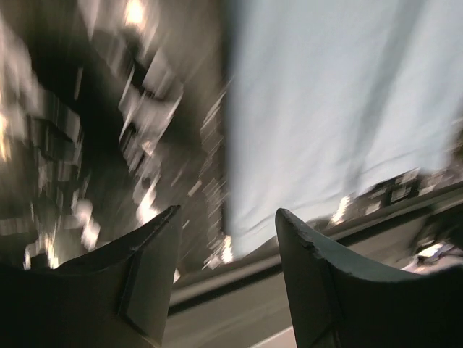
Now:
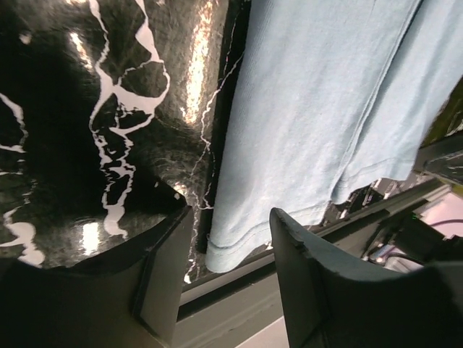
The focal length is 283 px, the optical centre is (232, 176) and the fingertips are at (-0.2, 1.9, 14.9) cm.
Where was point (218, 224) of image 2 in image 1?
[232, 211]
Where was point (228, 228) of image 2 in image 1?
[241, 215]
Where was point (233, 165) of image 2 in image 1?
[237, 160]
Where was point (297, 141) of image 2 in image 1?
[301, 137]
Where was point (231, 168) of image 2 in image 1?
[236, 163]
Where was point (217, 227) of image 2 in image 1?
[232, 214]
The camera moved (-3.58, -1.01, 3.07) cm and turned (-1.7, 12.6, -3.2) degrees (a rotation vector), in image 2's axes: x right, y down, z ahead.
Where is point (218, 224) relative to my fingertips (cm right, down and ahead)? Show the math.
Match in image 1: (232, 211)
Lens distortion: small
Corrected for the turn = (232, 211) rotated by (1.7, -12.6, 3.2) degrees = (167, 201)
Parallax in x = 167 − 218 = -51 px
Pixels from centre = 167 − 232 = -65 px
Depth = (focal length × move right − pixels from centre × move ahead) ÷ parallax = (283 × (-3.58) − (-65) × 3.07) ÷ (-51) = (-1013.14 − (-199.55)) ÷ (-51) = -813.59 ÷ (-51) = 16.0 cm
Right of the camera = (x − centre x) × depth ÷ focal length = (218 − 232) × 16.0 ÷ 283 = -0.8 cm
Down from the camera = (y − centre y) × depth ÷ focal length = (224 − 176) × 16.0 ÷ 283 = 2.7 cm
Offset = (right, down, depth) − fingertips = (-0.8, 2.7, 16.0) − (-0.2, 1.9, 14.9) = (-0.6, 0.8, 1.1) cm
Is that point where the fingertips would close? maybe
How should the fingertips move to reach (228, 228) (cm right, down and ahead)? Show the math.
Match in image 1: (241, 215)
Lens distortion: small
Corrected for the turn = (241, 215) rotated by (1.7, -12.6, 3.2) degrees = (176, 206)
Parallax in x = 176 − 228 = -52 px
Pixels from centre = 176 − 232 = -56 px
Depth = (focal length × move right − pixels from centre × move ahead) ÷ parallax = (283 × (-3.58) − (-56) × 3.07) ÷ (-52) = (-1013.14 − (-171.92)) ÷ (-52) = -841.22 ÷ (-52) = 16.2 cm
Right of the camera = (x − centre x) × depth ÷ focal length = (228 − 232) × 16.2 ÷ 283 = -0.2 cm
Down from the camera = (y − centre y) × depth ÷ focal length = (228 − 176) × 16.2 ÷ 283 = 3.0 cm
Offset = (right, down, depth) − fingertips = (-0.2, 3.0, 16.2) − (-0.2, 1.9, 14.9) = (0.0, 1.1, 1.3) cm
Is that point where the fingertips would close? maybe
